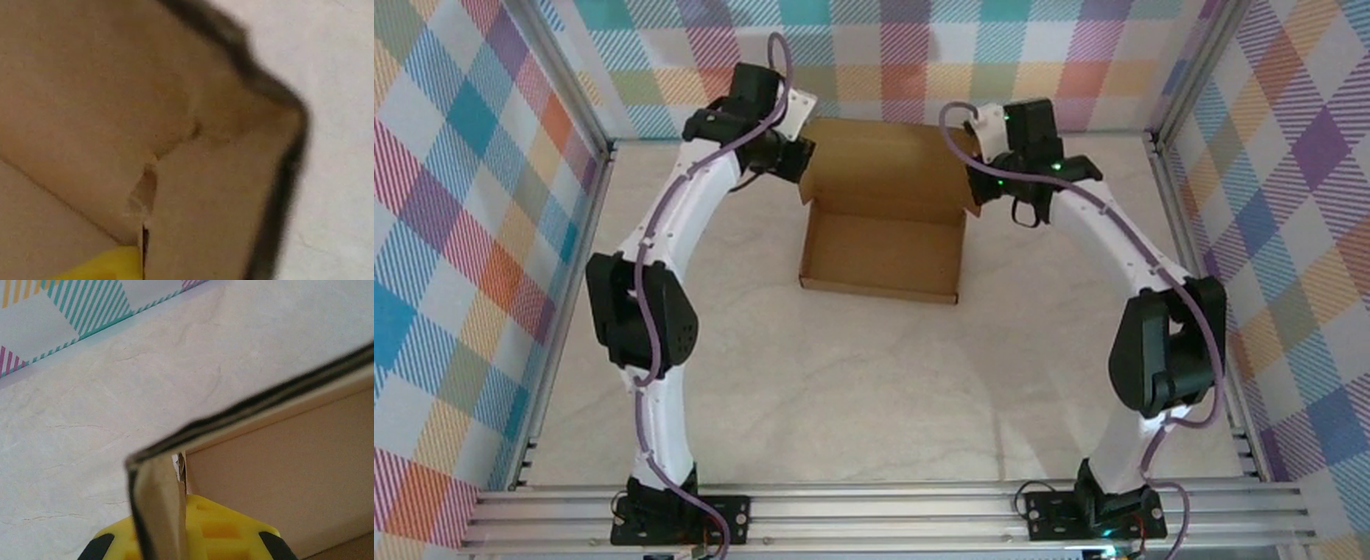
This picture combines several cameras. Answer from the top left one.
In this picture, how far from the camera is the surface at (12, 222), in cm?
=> It's 28.4 centimeters away.
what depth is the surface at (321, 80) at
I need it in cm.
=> Depth: 34.0 centimeters.
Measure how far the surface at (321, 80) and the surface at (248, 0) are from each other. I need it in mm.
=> roughly 70 millimeters
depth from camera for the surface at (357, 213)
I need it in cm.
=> 32.0 centimeters from the camera.
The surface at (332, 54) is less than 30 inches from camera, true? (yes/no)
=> Yes
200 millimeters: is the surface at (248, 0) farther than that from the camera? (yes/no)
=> Yes
